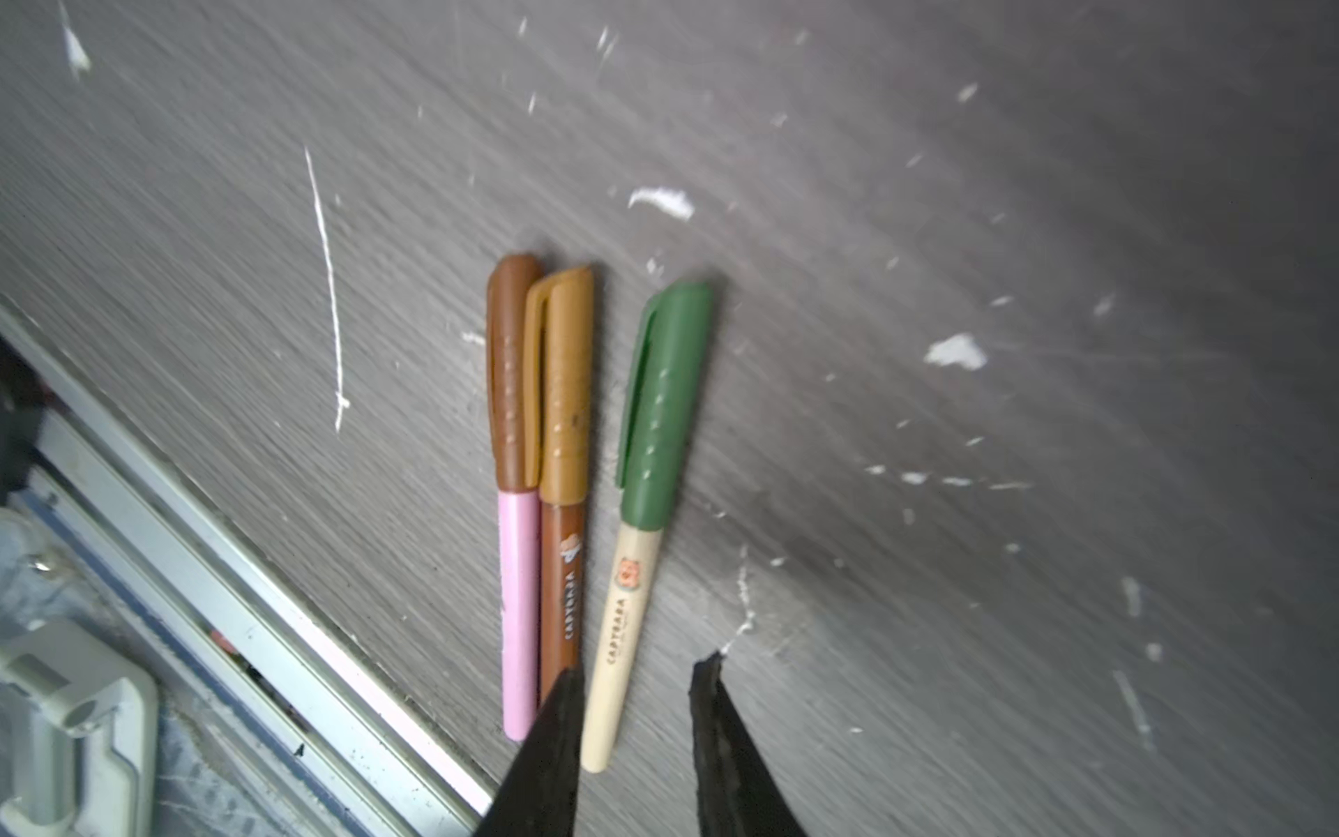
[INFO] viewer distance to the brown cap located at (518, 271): 11.7 centimetres
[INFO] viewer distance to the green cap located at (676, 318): 10.9 centimetres
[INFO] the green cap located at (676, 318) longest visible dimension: 5.8 centimetres
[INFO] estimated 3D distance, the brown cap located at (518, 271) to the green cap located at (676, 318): 4.2 centimetres
